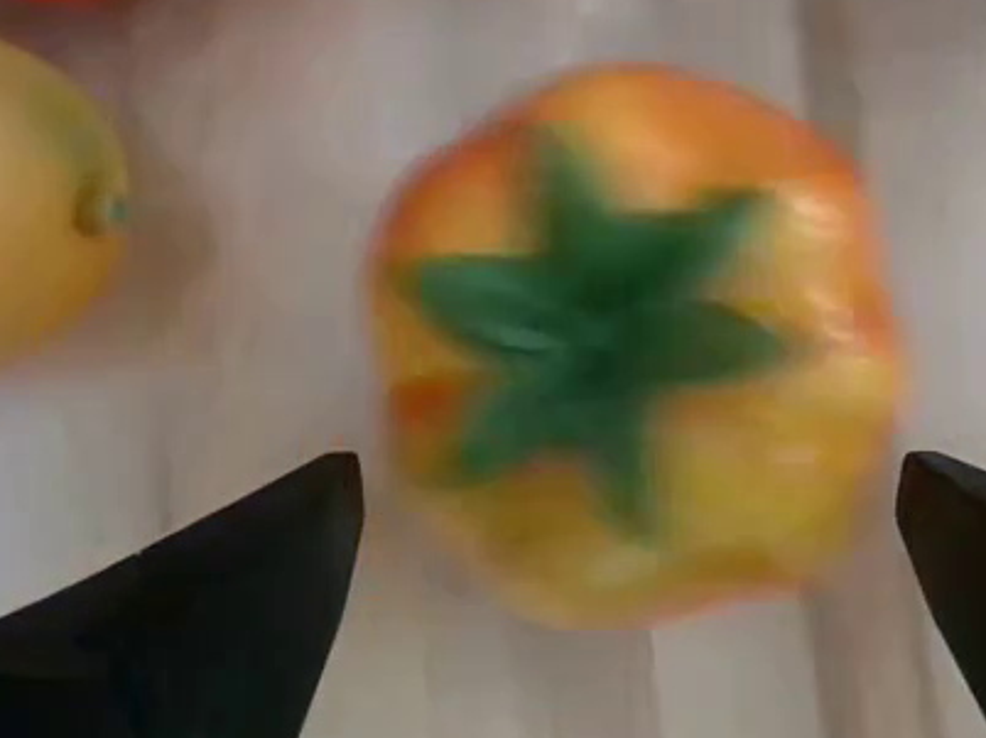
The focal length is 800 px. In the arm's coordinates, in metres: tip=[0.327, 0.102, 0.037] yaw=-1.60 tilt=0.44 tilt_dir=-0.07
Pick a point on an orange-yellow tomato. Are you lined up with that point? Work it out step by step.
Orange-yellow tomato: pixel (626, 342)
Where the gripper would land: (652, 495)
Error right in the picture ≈ -0.005 m
Error up in the picture ≈ 0.019 m
Picture right, in the arm's axes = (cos(yaw), sin(yaw)) = (cos(-1.60), sin(-1.60)) = (-0.029, -1.000)
Picture up, in the arm's axes = (-sin(yaw), cos(yaw)) = (1.000, -0.029)
Move = error right × picture right + error up × picture up = -0.005 × (-0.029, -1.000) + 0.019 × (1.000, -0.029) = (0.019, 0.004) m
Target = tip + move = (0.327, 0.102) + (0.019, 0.004) = (0.346, 0.106) m
Length of the move = √(0.019² + 0.004²) = 0.019 m
Lined up (within 0.02 m)? 0.019 < 0.02, so yes
